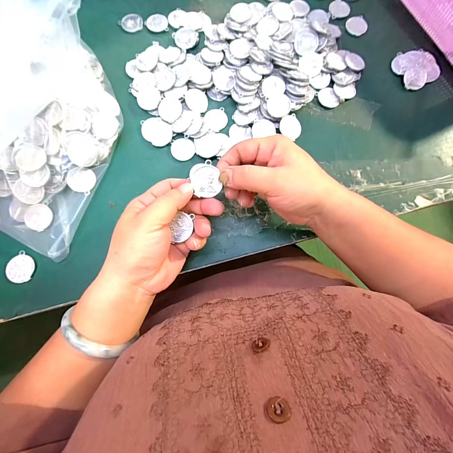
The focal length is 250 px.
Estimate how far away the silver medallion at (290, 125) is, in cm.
31.2
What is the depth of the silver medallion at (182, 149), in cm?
30.7
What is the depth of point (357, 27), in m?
0.35
